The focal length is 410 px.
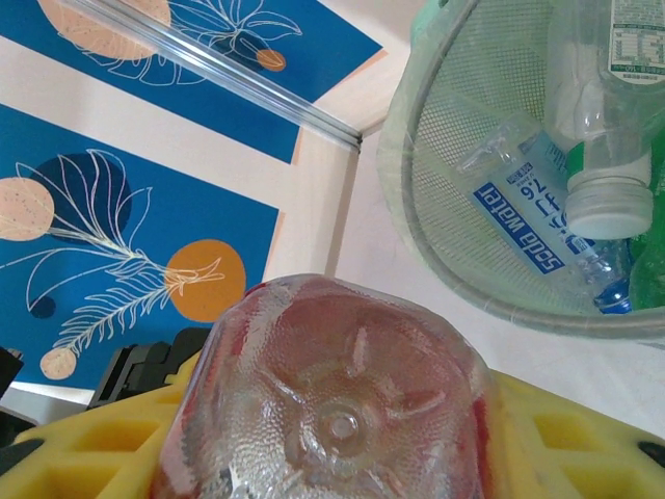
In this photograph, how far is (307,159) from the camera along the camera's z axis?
94.3 centimetres

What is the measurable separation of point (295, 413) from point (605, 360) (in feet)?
1.428

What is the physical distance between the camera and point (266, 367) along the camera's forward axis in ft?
0.230

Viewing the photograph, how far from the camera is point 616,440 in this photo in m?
0.065

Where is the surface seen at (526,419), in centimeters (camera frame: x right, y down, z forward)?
(3.4, 2.9, 7.0)

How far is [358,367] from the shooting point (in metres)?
0.071

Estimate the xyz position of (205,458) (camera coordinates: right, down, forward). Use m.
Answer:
(-0.019, 0.032, 0.062)

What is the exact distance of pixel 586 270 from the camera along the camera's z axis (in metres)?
0.262

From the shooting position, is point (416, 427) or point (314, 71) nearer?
point (416, 427)

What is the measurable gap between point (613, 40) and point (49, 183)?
30.19 inches

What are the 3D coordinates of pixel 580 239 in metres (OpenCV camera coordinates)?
(0.156, -0.006, 0.252)

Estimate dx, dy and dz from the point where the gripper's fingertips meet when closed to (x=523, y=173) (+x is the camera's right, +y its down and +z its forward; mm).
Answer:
(119, -81, 159)

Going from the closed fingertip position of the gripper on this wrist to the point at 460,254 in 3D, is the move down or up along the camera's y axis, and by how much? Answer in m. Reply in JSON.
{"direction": "up", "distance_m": 0.031}

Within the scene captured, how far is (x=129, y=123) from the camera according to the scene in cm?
74.4

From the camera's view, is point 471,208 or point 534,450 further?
point 471,208

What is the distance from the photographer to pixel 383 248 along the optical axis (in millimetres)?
749

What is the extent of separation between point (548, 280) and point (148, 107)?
75.0cm

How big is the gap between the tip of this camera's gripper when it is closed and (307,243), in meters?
0.831

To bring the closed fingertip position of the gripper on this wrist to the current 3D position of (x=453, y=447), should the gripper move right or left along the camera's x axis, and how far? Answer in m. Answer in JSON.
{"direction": "right", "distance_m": 0.018}

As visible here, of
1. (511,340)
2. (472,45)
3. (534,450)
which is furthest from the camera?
(511,340)

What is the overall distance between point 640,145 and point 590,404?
0.283m

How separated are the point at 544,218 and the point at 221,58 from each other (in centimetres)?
75.6

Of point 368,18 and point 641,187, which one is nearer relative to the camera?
point 641,187

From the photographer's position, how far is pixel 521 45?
0.967 ft

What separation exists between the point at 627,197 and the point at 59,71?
2.726 ft

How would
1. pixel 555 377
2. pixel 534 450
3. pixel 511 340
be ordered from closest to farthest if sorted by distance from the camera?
pixel 534 450, pixel 555 377, pixel 511 340

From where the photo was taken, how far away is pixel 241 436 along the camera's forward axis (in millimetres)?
63
